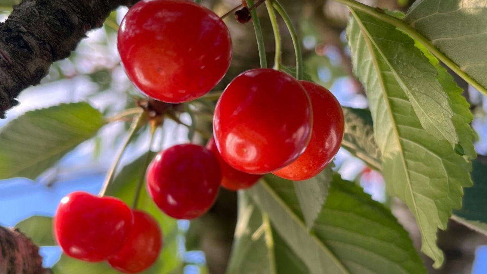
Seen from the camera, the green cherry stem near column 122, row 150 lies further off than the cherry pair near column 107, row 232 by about 3.4 cm.
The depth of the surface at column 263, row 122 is 16.1 cm.
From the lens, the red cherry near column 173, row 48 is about 15.8 cm away.
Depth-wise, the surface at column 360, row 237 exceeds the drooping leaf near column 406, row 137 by 5.0 cm.
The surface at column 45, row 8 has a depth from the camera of 15.6 cm.
